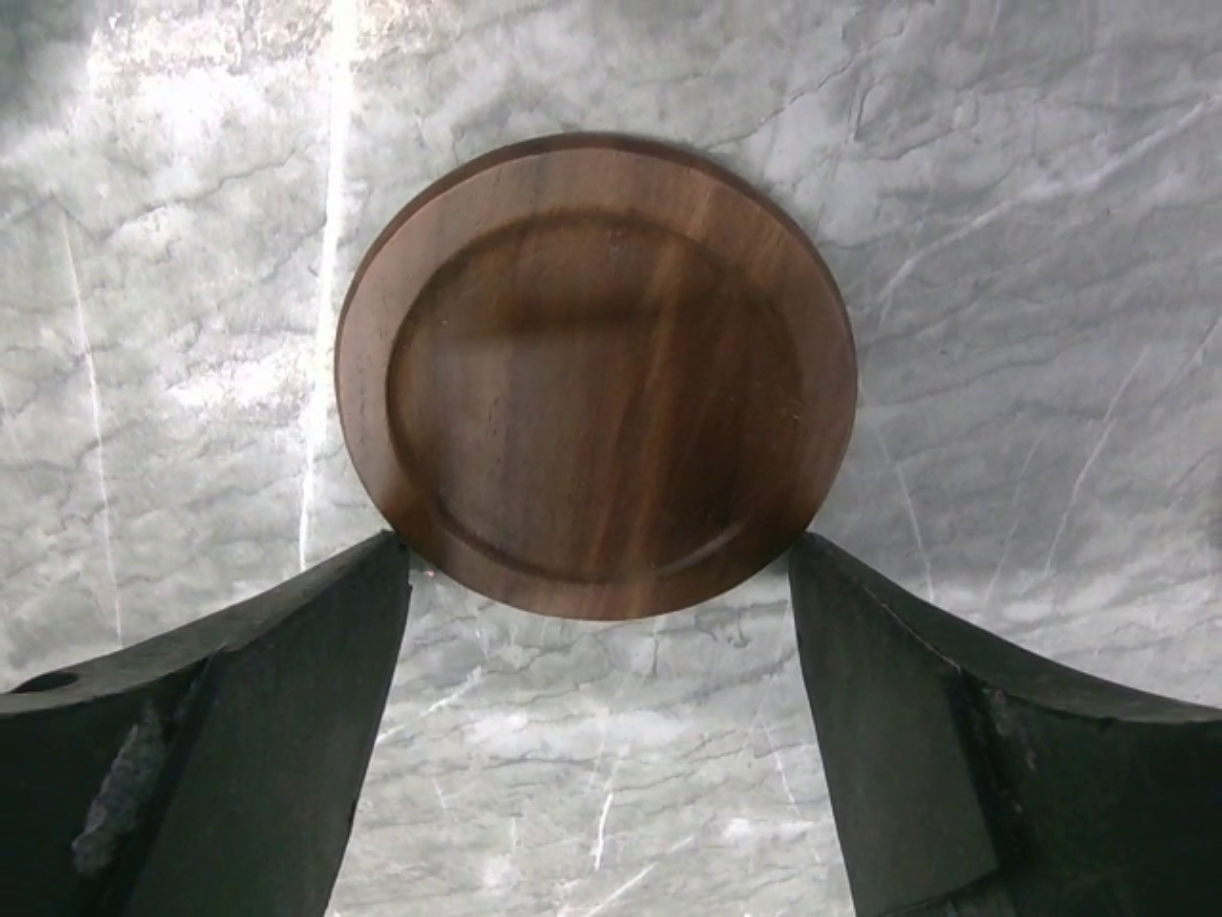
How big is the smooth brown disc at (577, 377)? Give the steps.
Real span ~ 8.8 cm
Edges: (337, 377), (854, 377)
Apparent span = 854 - 337 = 517 px
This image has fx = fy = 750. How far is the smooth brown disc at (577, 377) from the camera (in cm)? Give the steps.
Depth = focal length * real span / apparent span = 750 * 8.8 / 517 = 12.8 cm
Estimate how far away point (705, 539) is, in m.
0.14
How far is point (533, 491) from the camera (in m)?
0.14
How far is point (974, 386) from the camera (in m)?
0.13
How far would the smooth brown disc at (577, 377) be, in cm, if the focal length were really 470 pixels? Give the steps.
Depth = focal length * real span / apparent span = 470 * 8.8 / 517 = 8.0 cm
